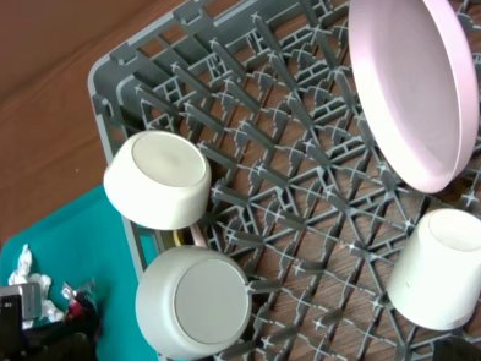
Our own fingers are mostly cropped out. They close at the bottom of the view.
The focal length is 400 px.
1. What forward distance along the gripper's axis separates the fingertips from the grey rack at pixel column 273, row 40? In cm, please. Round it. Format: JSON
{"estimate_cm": 41}
